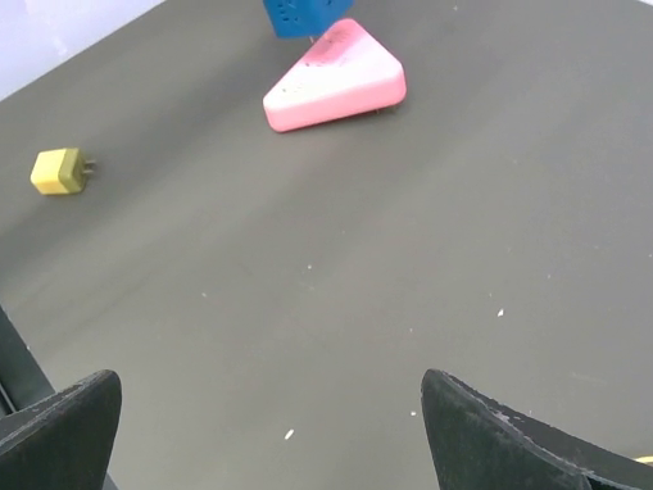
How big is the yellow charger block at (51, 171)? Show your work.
Actual size ≈ 5.0 cm
Edges: (32, 171), (86, 171)
Size in pixels = 86 - 32 = 54 px
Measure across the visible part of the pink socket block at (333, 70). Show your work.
Actual size ≈ 11.6 cm
Edges: (276, 84), (394, 56)
Size in pixels = sqrt((394 - 276)^2 + (84 - 56)^2) = 121 px
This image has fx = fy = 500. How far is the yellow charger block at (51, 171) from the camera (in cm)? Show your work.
Distance = focal length * actual size / size in pixels = 500 * 5.0 / 54 = 46.3 cm
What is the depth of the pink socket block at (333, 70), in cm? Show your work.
Distance = focal length * actual size / size in pixels = 500 * 11.6 / 121 = 47.9 cm
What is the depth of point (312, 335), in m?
0.398
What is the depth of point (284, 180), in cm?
47.7
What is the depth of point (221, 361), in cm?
39.8
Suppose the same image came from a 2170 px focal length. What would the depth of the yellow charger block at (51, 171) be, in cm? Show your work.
Distance = focal length * actual size / size in pixels = 2170 * 5.0 / 54 = 200.9 cm
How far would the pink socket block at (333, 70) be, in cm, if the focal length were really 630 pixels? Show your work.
Distance = focal length * actual size / size in pixels = 630 * 11.6 / 121 = 60.4 cm
